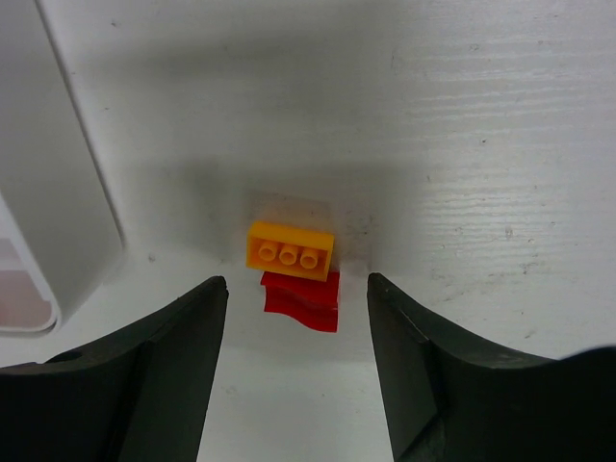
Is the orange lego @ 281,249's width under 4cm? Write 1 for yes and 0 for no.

1

